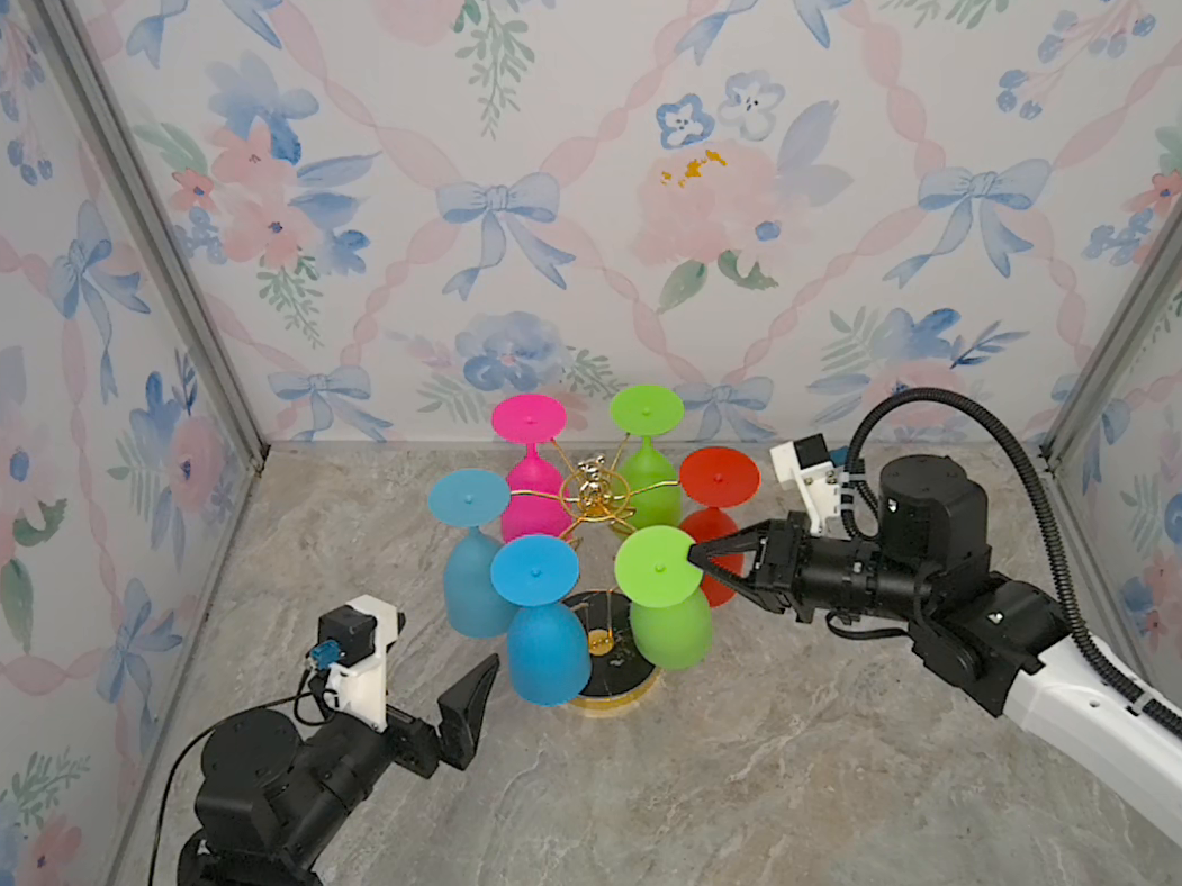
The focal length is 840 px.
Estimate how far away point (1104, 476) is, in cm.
118.7
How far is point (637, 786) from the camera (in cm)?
91.6
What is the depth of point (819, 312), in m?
1.098
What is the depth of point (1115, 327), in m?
1.091
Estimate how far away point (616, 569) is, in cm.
71.5
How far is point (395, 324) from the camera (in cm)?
110.7
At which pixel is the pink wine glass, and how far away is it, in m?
(538, 500), 0.776 m
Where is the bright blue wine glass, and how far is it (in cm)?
(549, 645), 77.4 cm
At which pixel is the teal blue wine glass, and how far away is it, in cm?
(470, 499), 77.2 cm
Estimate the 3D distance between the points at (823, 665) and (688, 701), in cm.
17.2
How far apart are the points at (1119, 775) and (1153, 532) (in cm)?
70.9
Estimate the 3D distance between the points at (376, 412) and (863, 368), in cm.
69.7
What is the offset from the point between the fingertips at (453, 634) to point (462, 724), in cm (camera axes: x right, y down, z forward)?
2.1, 5.5, -8.1
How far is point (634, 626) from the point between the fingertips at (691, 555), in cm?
12.6
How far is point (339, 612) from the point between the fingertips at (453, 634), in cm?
13.4
